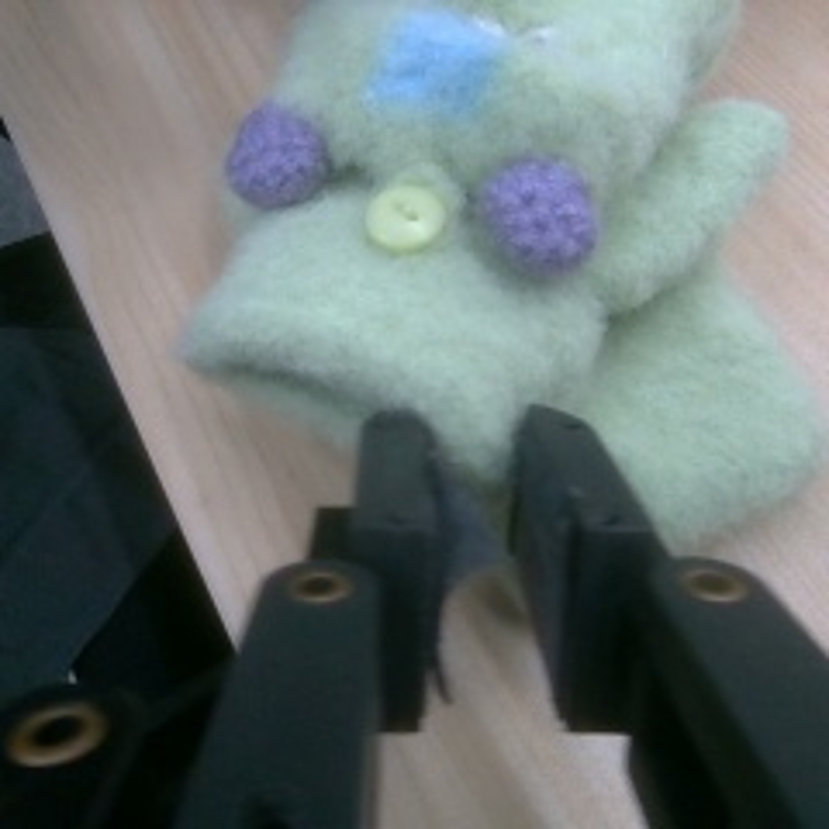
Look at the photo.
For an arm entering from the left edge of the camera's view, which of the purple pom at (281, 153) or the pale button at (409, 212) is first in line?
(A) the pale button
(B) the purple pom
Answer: B
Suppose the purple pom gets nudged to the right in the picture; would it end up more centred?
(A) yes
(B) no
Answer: A
